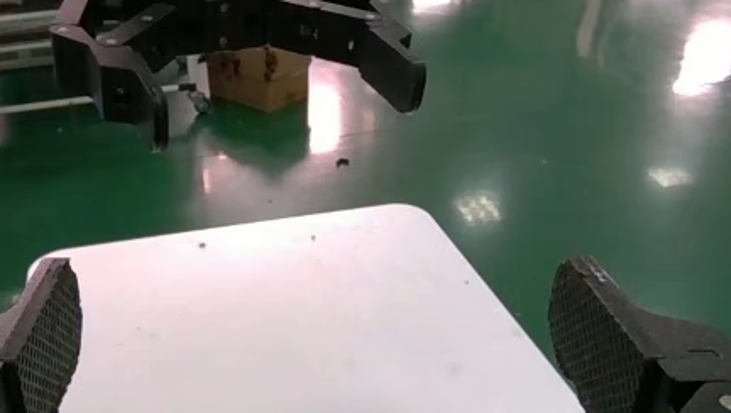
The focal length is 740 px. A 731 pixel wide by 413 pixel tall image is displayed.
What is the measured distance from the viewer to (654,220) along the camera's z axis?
2.006 m

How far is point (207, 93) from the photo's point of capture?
273.3 centimetres

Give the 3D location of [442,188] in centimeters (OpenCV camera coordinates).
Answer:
(20.7, -4.8, 212.5)

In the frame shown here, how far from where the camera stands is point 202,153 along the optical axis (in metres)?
2.293

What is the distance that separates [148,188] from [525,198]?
105.7 cm

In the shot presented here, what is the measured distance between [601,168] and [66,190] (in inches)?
61.21

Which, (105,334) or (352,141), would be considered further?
(352,141)

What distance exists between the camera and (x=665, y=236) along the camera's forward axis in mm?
1944

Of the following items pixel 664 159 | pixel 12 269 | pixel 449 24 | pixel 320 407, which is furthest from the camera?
pixel 449 24

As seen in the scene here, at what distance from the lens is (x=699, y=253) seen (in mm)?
1888

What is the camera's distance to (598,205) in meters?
2.069

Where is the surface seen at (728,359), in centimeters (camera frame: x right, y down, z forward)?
(5.4, 2.3, 11.7)

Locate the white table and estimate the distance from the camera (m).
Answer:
(302, 386), 0.728 m

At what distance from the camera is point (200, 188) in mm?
2093

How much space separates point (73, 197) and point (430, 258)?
4.713 feet

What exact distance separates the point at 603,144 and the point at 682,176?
10.10 inches

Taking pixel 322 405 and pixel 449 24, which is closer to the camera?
pixel 322 405

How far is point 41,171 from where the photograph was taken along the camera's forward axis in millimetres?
2164
